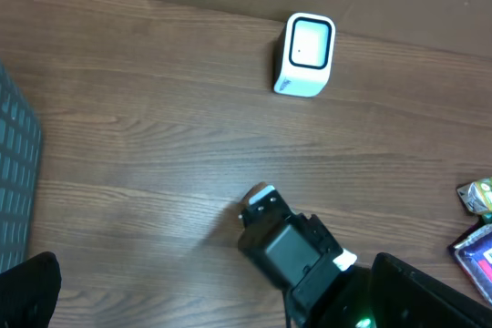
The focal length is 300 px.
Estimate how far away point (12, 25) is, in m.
0.529
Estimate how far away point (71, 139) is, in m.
0.497
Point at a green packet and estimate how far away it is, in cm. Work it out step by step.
Location: (478, 194)
Edge pixels: (478, 180), (478, 214)
Apparent span = 214 − 180 = 34 px
Real span ≈ 6.1 cm
Depth = focal length × real span / apparent span = 300 × 6.1 / 34 = 53.8 cm
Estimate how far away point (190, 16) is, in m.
0.581
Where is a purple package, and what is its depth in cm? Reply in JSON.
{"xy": [475, 250], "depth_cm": 50.7}
